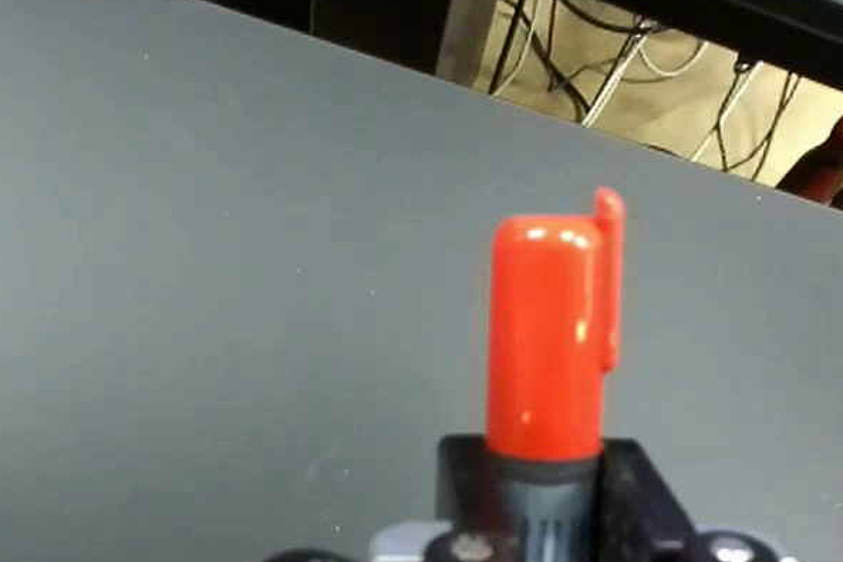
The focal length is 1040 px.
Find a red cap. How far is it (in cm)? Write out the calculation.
Position in the image: (553, 337)
Edges: (547, 461), (559, 217)
Span in the image = √((559 − 547)² + (461 − 217)²) = 244 px
Physical span ≈ 3.7 cm
Depth = focal length × physical span ÷ span in the image = 1040 × 3.7 ÷ 244 = 15.8 cm
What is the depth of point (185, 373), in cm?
32.2
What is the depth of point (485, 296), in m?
0.340
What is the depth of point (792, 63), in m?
0.422
